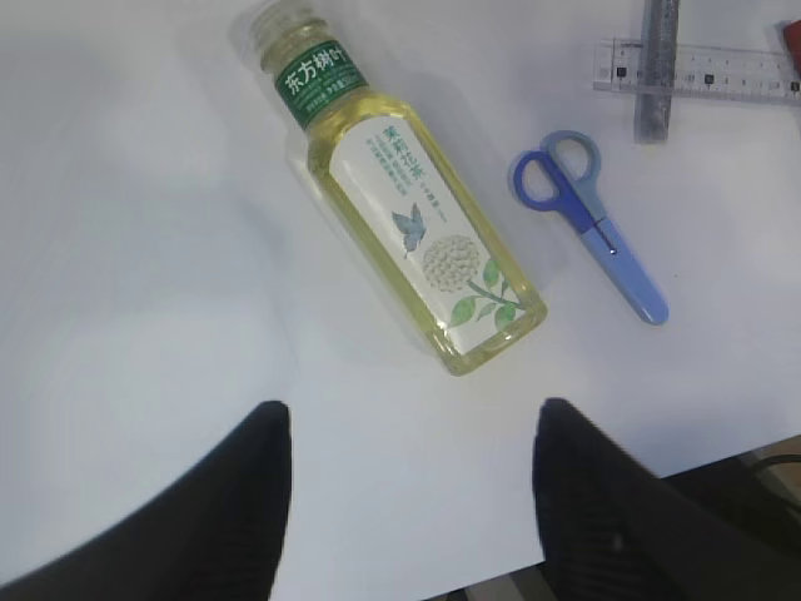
required lateral move for the bottle at (377,162) = left
axial distance tip to the bottle at (377,162) = 18.4 centimetres
Up/down to aim the fingers at the bottle at (377,162) (camera frame) = up
